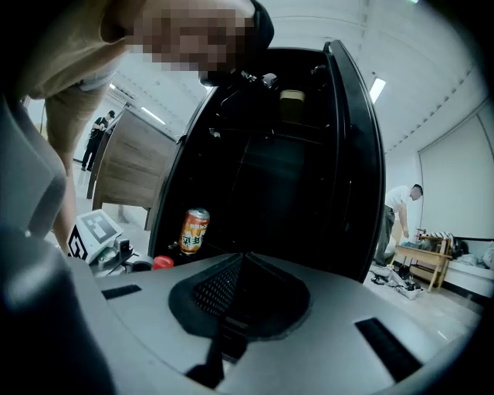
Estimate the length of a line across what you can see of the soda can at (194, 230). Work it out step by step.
Real size ≈ 5.5 cm
Opposite edges: (182, 227), (204, 234)
Size in the image = sqrt((204 - 182)^2 + (234 - 227)^2) = 23 px
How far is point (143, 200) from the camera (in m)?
0.710
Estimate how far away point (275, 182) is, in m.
0.470
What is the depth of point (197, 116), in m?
0.260
